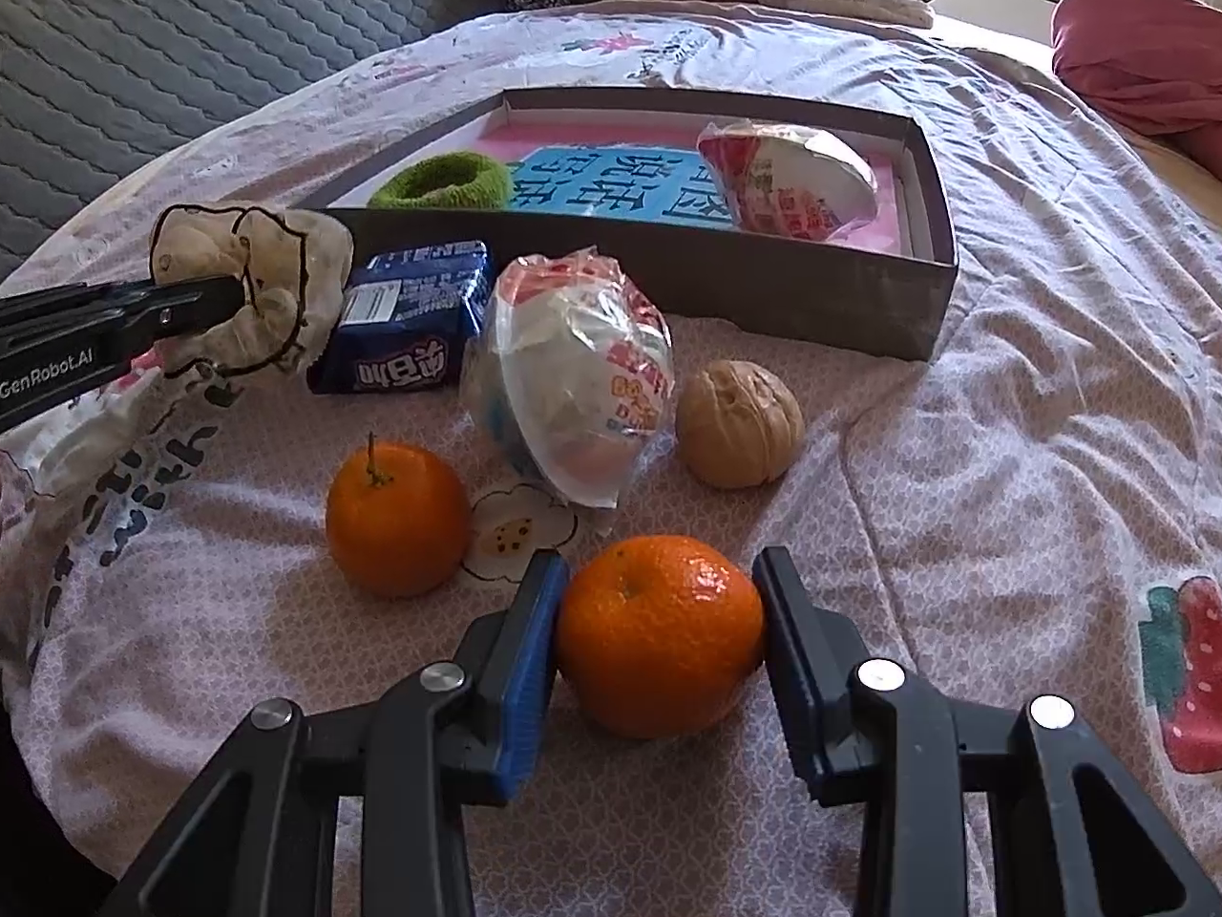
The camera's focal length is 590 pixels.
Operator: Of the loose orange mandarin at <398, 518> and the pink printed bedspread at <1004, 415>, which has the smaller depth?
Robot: The loose orange mandarin.
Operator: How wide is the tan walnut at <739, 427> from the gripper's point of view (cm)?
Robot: 3.3 centimeters.
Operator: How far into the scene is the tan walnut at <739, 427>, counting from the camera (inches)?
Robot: 5.5 inches.
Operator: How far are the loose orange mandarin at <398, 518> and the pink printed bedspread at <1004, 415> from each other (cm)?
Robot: 18.0 centimeters.
